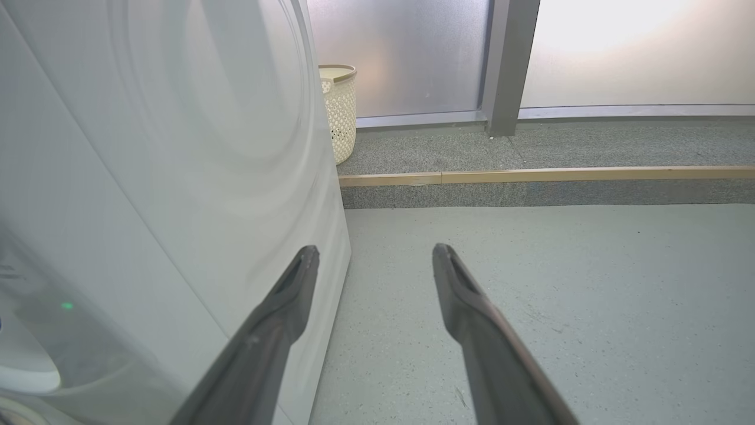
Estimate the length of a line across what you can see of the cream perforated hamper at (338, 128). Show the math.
Actual size ≈ 28.2 cm
Opposite edges: (338, 64), (338, 164)
Size in pixels = 164 - 64 = 100 px
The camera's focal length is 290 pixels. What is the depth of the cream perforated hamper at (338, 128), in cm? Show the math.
Distance = focal length × actual size / size in pixels = 290 × 28.2 / 100 = 81.8 cm
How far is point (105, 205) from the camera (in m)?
0.14
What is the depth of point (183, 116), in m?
0.19
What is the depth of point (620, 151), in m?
0.82
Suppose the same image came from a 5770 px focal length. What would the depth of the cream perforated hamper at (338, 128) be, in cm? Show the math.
Distance = focal length × actual size / size in pixels = 5770 × 28.2 / 100 = 1627.1 cm
